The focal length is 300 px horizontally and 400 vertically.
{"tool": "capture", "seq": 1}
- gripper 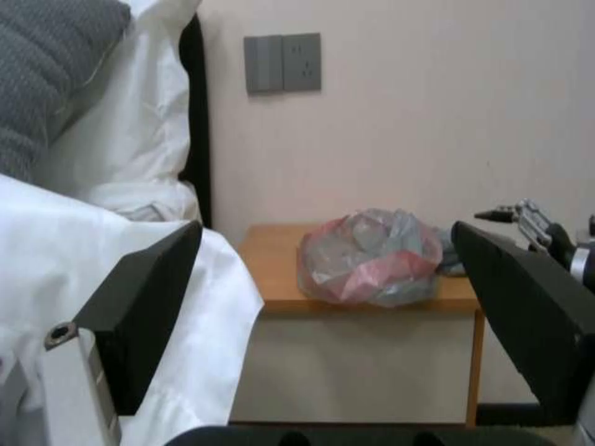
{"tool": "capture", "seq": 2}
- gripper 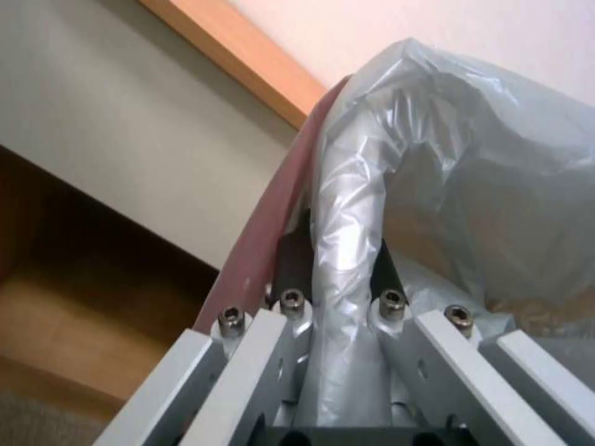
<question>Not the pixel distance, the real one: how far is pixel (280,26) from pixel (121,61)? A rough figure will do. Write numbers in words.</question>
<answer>Thirty-six centimetres.</answer>
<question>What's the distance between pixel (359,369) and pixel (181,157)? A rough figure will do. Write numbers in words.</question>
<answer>Twenty-two centimetres.</answer>
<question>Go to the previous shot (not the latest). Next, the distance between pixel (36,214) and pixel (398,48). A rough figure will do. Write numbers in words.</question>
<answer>Sixty-eight centimetres.</answer>
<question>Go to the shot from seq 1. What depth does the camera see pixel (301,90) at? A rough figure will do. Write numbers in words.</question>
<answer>Sixty-eight centimetres.</answer>
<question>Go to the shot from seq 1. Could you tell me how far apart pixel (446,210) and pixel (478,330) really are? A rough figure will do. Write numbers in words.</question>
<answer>Thirty-four centimetres.</answer>
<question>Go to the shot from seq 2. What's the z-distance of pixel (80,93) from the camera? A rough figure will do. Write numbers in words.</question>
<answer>Twenty-four centimetres.</answer>
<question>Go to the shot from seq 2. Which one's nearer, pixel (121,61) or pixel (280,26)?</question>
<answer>Pixel (121,61).</answer>
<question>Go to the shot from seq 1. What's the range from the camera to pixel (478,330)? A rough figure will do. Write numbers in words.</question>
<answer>Forty-one centimetres.</answer>
